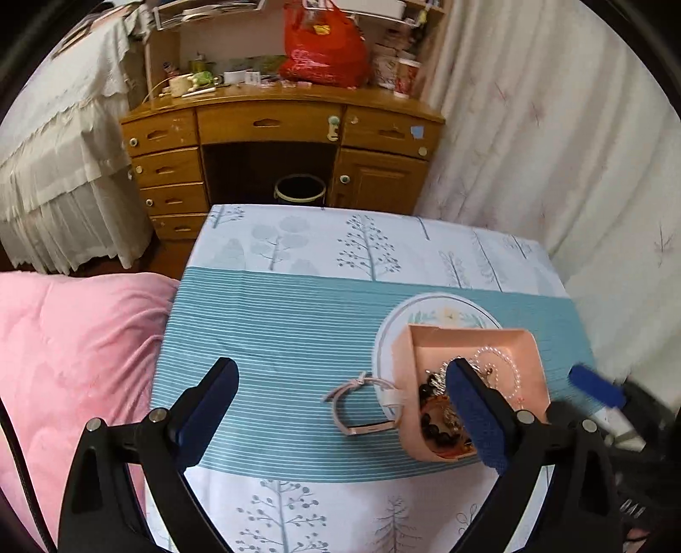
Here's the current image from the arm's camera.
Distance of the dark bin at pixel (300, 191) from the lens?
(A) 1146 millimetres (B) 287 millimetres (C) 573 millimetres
A
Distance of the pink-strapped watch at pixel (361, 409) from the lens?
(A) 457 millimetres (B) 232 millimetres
B
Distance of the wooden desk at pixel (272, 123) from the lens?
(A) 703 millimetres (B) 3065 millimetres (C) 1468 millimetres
A
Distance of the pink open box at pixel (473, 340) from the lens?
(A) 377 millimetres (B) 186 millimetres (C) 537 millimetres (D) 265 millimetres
D
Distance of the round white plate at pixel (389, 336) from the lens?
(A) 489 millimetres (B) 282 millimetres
B
